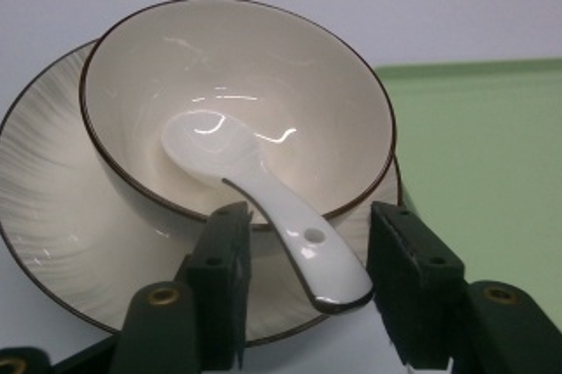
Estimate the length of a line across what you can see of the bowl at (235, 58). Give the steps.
True size: about 11.1 cm
Edge pixels: (81, 110), (391, 110)
Size in pixels = 391 - 81 = 310 px
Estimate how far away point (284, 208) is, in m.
0.107
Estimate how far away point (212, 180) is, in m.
0.164
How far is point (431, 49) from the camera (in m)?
0.301
